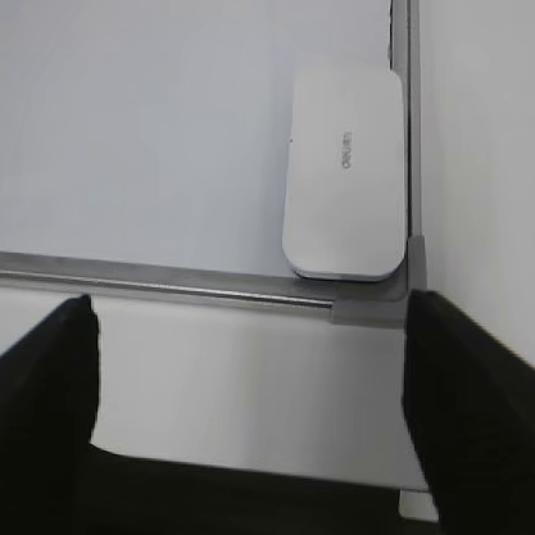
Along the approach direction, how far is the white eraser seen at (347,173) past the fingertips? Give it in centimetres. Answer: 20.8 centimeters
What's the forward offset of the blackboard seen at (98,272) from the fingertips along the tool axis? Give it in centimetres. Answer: 20.7 centimeters
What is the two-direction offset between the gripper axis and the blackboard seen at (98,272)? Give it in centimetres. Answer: left: 8.0 centimeters; down: 10.7 centimeters
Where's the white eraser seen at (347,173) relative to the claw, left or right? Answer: right
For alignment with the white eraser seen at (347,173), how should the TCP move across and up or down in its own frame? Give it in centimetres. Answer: right: 5.6 centimeters; down: 5.0 centimeters
